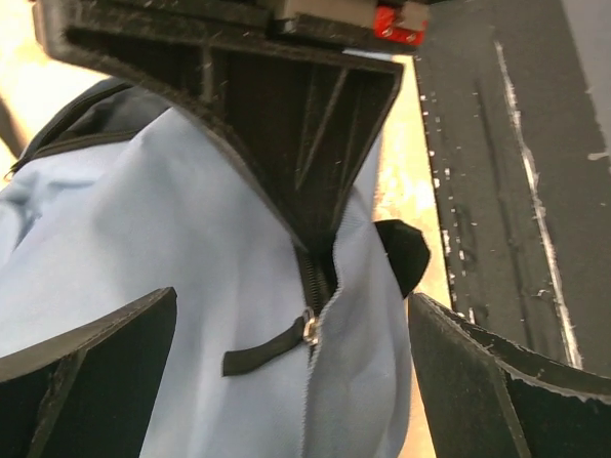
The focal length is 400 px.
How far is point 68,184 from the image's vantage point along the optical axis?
227 millimetres

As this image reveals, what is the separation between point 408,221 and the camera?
28.2cm

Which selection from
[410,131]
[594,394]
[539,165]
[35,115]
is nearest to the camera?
[594,394]

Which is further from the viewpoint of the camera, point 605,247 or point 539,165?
point 539,165

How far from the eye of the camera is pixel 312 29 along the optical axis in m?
0.100

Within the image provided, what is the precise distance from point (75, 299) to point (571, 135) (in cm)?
31.0

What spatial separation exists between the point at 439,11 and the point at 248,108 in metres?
0.280

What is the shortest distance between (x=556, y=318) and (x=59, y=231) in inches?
10.85

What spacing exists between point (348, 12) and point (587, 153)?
235mm

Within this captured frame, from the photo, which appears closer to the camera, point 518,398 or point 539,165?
point 518,398

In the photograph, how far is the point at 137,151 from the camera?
0.189 metres

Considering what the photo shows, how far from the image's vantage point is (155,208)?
0.620 ft

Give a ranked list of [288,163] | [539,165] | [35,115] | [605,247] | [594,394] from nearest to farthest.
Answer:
[594,394]
[288,163]
[605,247]
[539,165]
[35,115]

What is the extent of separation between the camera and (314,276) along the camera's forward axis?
0.179 m

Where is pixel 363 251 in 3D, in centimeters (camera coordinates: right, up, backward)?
(2.5, -1.0, -17.3)

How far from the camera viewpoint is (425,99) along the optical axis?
306 millimetres

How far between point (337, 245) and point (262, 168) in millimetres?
54

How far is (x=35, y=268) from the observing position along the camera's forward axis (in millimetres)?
182

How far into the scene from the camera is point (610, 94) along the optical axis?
0.267m

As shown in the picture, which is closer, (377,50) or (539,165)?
(377,50)

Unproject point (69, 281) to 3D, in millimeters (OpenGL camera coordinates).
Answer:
(-105, -23, -178)

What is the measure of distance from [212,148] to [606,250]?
24.0 centimetres

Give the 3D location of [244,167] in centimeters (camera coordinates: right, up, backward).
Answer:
(-1.9, 1.9, -12.7)
